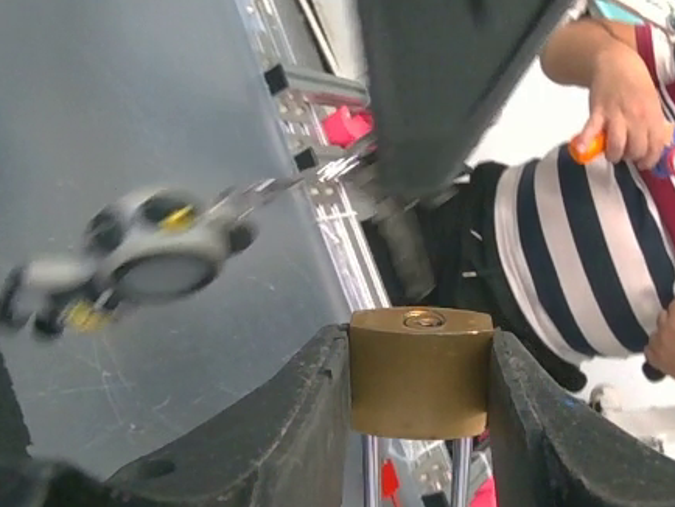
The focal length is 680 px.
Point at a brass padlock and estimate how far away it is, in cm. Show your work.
Position in the image: (419, 346)
Edge pixels: (420, 308), (420, 439)
Apparent span = 439 - 308 = 131 px
Physical span ≈ 2.7 cm
Depth = focal length · physical span / apparent span = 680 · 2.7 / 131 = 14.0 cm
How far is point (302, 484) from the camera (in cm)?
9.0
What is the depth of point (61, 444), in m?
0.434
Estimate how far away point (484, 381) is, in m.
0.140
